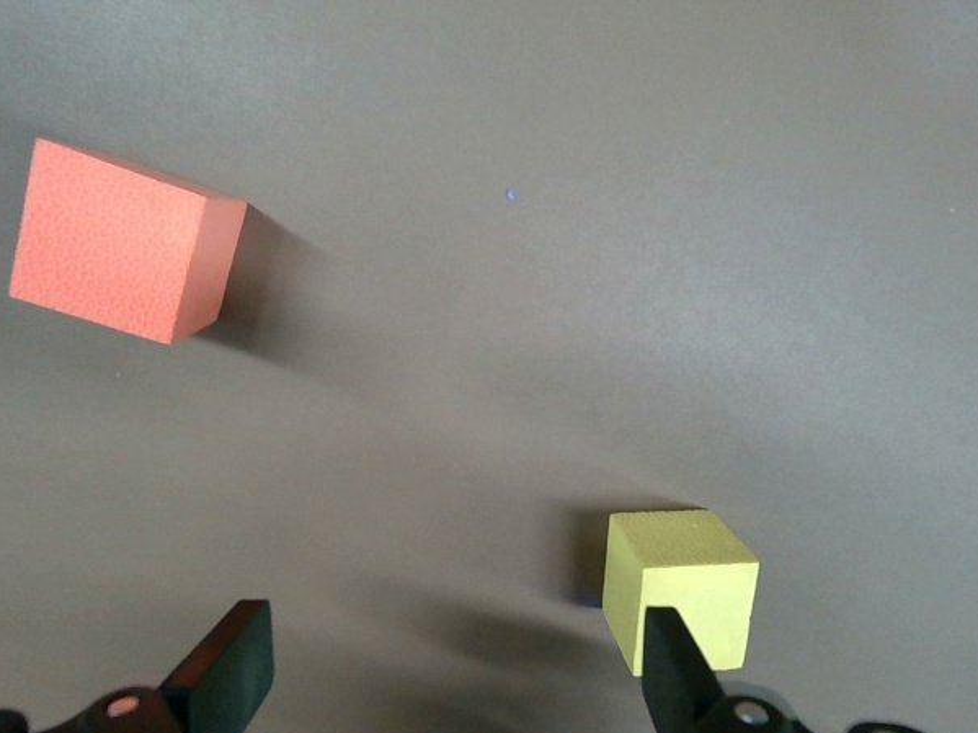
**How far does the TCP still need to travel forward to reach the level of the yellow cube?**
Approximately 0.138 m.

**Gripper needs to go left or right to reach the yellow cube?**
Right.

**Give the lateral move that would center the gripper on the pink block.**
Left 0.129 m.

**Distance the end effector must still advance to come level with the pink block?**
Approximately 0.080 m.

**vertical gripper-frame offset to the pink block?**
Up 0.113 m.

